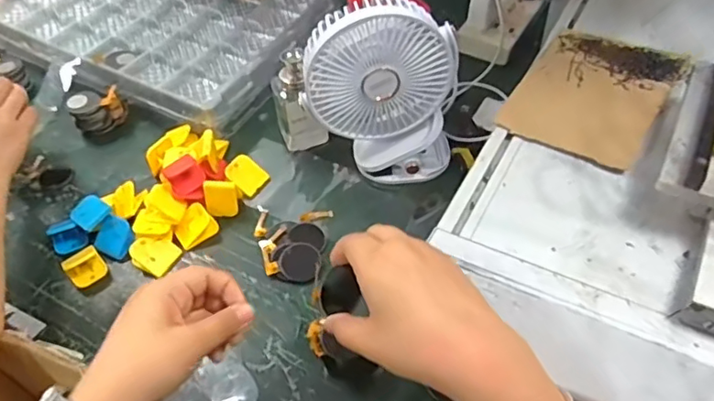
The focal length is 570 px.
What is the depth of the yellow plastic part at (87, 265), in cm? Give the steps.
Opposite edges: (68, 278), (103, 258)
True size ≈ 4.2 cm
Size in the image = √((103 - 68)² + (278 - 258)²) = 40 px
Distance = focal length · true size / size in the image = 570 · 4.2 / 40 = 59.9 cm
